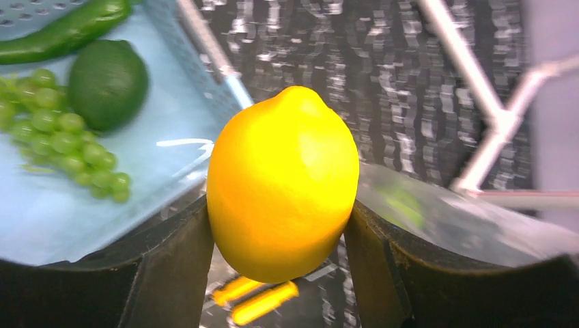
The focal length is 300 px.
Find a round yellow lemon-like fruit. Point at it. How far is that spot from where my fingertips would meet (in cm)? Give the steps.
Where the fingertips would meet: pixel (279, 202), depth ≈ 14.9 cm
Round yellow lemon-like fruit: pixel (284, 172), depth ≈ 9.9 cm
Forward = object depth - fingertip depth = 9.9 - 14.9 = -5.0 cm
Right of the fingertips ≈ 0.2 cm
Down from the fingertips ≈ -1.6 cm
Distance = sqrt(forward^2 + right^2 + down^2) = sqrt((-5.0)^2 + 0.2^2 + (-1.6)^2) = 5.3 cm
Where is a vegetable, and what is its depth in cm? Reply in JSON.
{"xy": [77, 29], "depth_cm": 27.0}
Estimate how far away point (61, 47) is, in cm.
26.8
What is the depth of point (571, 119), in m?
0.640
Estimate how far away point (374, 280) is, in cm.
9.6
